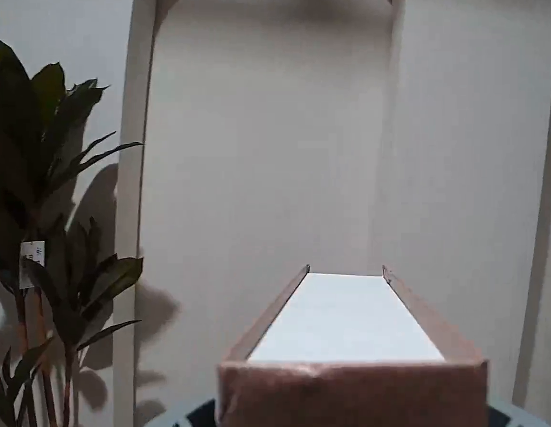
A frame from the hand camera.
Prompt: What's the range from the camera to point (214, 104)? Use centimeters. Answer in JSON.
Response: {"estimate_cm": 159.4}

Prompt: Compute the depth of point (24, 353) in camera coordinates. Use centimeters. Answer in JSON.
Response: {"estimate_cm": 132.2}

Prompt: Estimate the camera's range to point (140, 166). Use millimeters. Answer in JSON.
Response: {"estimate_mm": 1586}

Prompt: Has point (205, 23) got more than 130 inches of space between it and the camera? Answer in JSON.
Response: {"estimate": false}

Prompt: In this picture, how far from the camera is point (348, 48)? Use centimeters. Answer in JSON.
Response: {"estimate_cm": 155.1}

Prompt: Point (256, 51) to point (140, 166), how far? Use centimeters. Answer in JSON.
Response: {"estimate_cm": 53.6}

